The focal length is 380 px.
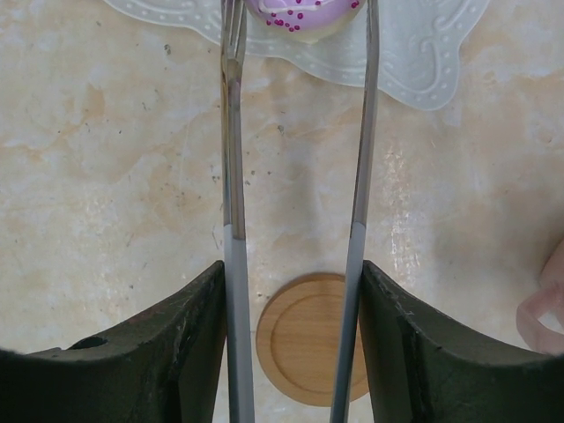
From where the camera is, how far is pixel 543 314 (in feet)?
0.62

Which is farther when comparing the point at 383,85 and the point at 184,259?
the point at 184,259

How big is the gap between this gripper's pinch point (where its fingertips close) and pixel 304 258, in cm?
9.9

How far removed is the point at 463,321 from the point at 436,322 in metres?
0.19

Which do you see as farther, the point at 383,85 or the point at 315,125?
the point at 315,125

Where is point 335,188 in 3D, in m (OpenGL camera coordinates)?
(0.034, 0.015, -0.239)

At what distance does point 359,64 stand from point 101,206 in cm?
18.4

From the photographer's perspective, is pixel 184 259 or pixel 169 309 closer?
pixel 169 309

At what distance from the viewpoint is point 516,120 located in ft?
0.74

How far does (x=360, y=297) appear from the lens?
133 millimetres

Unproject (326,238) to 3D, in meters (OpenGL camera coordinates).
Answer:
(0.029, -0.017, -0.244)

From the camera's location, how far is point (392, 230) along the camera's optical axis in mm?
240

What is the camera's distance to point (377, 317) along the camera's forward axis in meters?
0.11

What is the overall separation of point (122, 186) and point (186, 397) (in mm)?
191

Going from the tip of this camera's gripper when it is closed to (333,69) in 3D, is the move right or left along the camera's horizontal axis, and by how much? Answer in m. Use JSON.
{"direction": "right", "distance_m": 0.024}

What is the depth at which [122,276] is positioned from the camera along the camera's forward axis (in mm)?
259

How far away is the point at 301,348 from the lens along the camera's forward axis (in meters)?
0.25

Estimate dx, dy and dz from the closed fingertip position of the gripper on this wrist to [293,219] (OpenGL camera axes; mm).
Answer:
(3, 16, -95)

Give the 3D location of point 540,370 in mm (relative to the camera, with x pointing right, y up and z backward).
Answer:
(28, -17, -40)

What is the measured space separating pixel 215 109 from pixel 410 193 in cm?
13.2

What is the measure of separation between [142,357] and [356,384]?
0.22 meters

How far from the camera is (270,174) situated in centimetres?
24.1

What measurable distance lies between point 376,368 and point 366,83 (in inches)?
6.27

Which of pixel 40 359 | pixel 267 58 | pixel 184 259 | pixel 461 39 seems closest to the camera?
pixel 40 359

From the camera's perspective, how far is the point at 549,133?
0.734ft

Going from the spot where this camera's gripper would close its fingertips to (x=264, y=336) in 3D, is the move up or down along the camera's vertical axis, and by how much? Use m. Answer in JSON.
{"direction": "down", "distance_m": 0.060}

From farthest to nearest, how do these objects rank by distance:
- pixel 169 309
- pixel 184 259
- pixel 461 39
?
pixel 184 259 > pixel 461 39 > pixel 169 309
